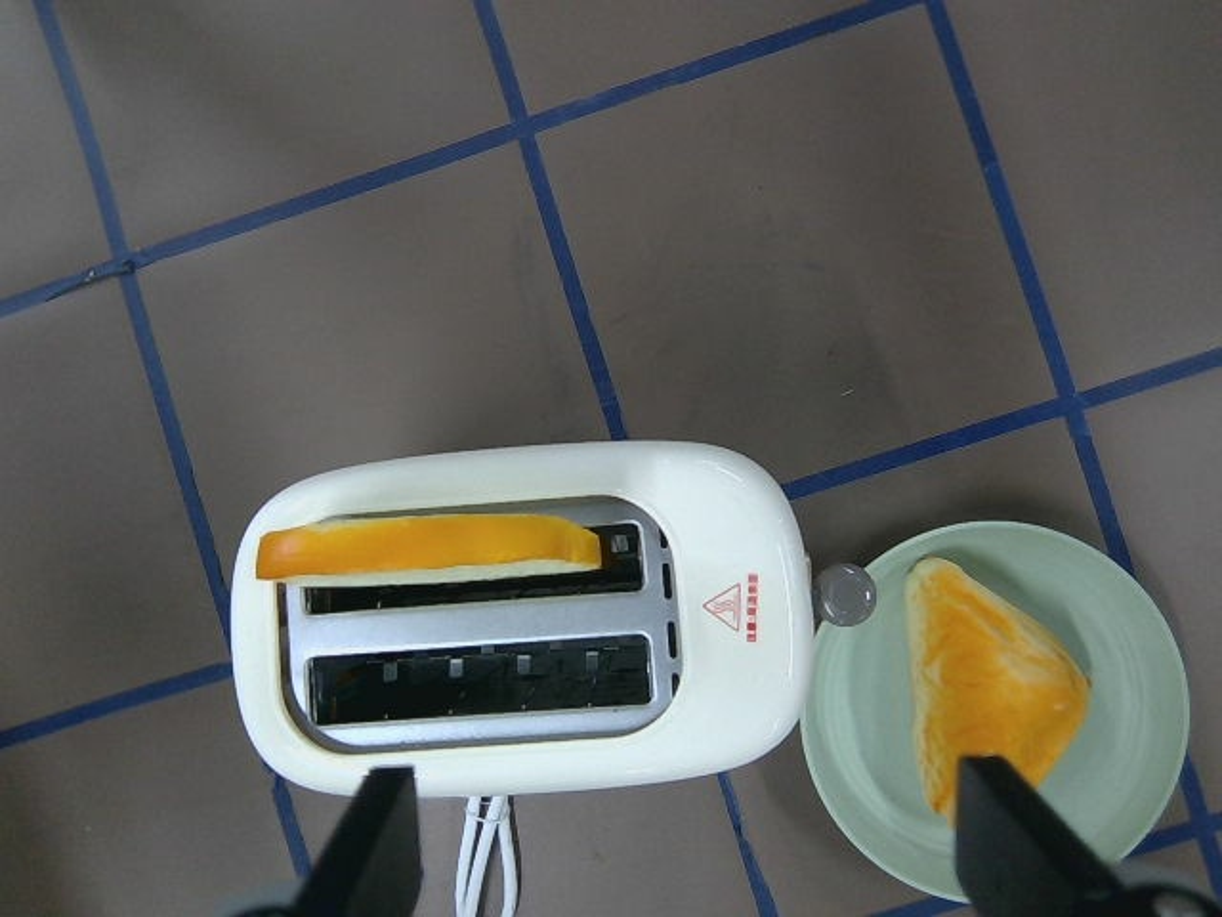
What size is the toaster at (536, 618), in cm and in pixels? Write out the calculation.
Physical size ≈ 21.9 cm
Endpoints: (233, 640), (810, 600)
Size in the image = √((810 - 233)² + (640 - 600)²) = 578 px
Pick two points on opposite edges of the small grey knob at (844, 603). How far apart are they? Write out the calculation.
Physical size ≈ 2.4 cm
Endpoints: (844, 564), (844, 625)
Size in the image = 625 - 564 = 61 px
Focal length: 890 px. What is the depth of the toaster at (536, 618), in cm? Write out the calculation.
Depth = focal length · physical size / size in the image = 890 · 21.9 / 578 = 33.7 cm
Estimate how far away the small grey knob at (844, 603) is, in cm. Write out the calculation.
Depth = focal length · physical size / size in the image = 890 · 2.4 / 61 = 35.0 cm
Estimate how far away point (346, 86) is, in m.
0.51
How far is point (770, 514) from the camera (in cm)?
32.8
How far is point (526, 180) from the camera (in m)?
0.50
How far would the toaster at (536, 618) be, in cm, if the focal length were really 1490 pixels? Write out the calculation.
Depth = focal length · physical size / size in the image = 1490 · 21.9 / 578 = 56.5 cm
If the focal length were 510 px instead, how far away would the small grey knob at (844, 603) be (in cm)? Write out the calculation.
Depth = focal length · physical size / size in the image = 510 · 2.4 / 61 = 20.1 cm
